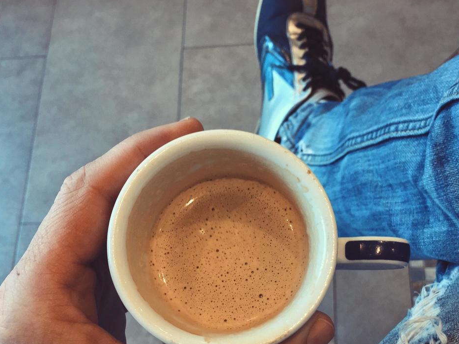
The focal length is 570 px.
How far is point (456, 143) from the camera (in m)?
0.233
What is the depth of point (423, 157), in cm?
24.9
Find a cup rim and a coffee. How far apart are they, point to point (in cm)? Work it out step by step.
Cup rim: pixel (121, 244), depth ≈ 20.0 cm
Coffee: pixel (229, 254), depth ≈ 23.7 cm
Offset in the image plane ≈ 3.6 cm
Depth offset = 23.7 − 20.0 = 3.7 cm
Distance = √(offset in the image plane² + depth offset²) = √(3.6² + 3.7²) = 5.2 cm
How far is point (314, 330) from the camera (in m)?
0.214
